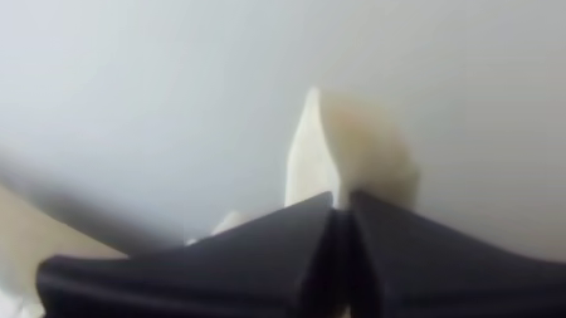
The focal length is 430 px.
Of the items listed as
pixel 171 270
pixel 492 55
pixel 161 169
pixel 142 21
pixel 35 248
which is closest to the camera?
pixel 171 270

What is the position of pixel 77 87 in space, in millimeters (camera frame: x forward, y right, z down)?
(860, -453, -138)

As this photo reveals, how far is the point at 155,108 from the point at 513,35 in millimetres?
626

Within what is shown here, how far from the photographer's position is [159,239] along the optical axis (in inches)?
36.03

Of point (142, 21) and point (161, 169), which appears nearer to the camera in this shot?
point (142, 21)

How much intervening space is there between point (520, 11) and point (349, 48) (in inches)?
10.06

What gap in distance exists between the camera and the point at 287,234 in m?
0.070

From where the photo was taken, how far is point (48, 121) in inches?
37.18

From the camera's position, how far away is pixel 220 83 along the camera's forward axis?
2.345 feet

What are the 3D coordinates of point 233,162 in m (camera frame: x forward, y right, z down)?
(0.764, -0.088, 0.008)

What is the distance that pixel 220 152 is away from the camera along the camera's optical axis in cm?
76.6

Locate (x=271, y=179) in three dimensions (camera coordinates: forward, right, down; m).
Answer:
(0.747, -0.021, 0.035)

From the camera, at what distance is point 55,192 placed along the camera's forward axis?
3.361ft

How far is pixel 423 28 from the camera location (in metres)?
0.563

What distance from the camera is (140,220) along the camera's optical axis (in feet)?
3.011

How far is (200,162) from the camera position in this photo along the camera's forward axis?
2.597 feet

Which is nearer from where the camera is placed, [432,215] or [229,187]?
[432,215]

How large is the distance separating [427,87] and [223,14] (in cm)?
34.1

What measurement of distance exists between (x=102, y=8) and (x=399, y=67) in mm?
574

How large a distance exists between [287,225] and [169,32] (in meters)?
0.712

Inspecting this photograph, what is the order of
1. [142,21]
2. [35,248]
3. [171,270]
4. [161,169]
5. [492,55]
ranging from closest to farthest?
[171,270] → [492,55] → [35,248] → [142,21] → [161,169]

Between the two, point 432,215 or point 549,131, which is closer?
point 549,131

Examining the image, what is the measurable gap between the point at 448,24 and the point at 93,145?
75.6 centimetres
